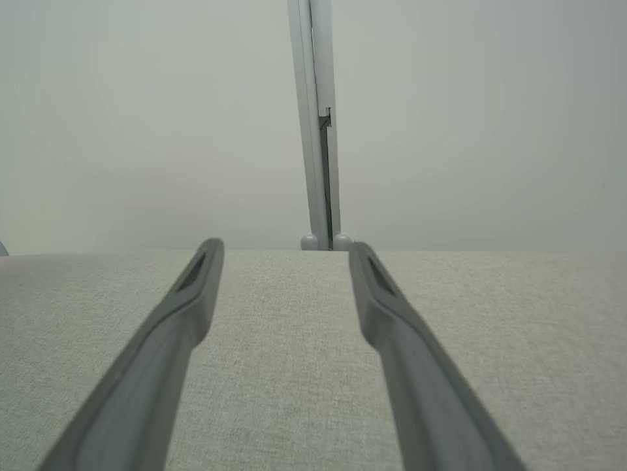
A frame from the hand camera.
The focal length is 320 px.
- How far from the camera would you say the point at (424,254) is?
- around 39.4 centimetres
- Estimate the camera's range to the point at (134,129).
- around 63.6 centimetres
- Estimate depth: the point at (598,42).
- around 47.2 centimetres
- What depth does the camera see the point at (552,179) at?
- around 57.1 centimetres
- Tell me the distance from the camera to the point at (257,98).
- around 57.8 centimetres
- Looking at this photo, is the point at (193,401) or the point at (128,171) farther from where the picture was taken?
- the point at (128,171)
